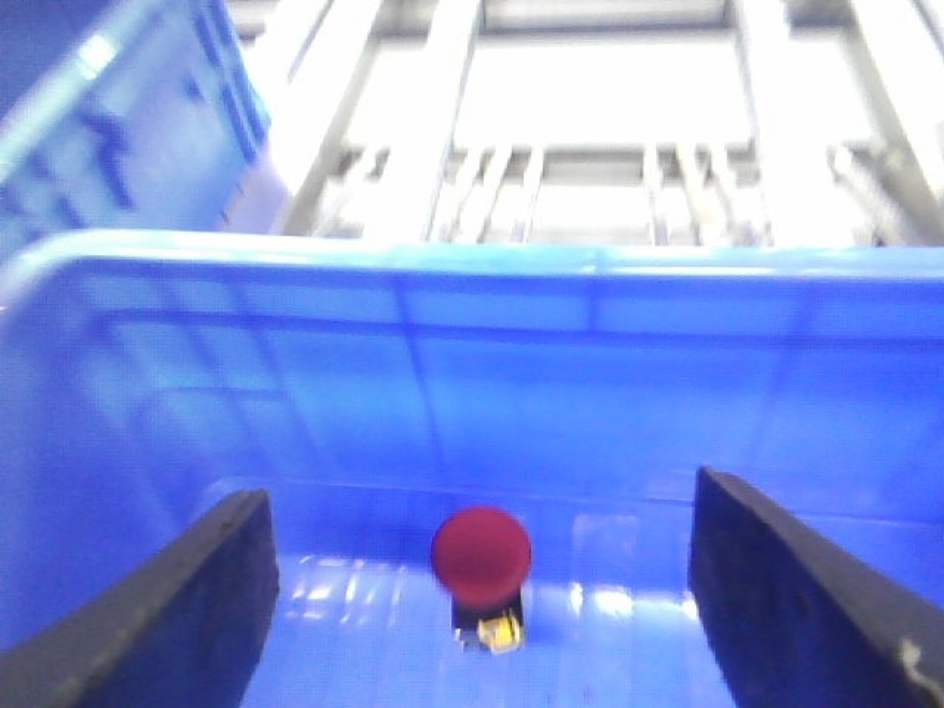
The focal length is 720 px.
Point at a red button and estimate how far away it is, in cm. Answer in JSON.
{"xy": [480, 546], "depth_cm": 27.5}
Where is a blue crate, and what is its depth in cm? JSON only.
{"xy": [136, 132], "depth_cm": 41.1}
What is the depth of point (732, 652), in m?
0.102
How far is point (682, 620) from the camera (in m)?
0.323
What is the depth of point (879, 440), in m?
0.294
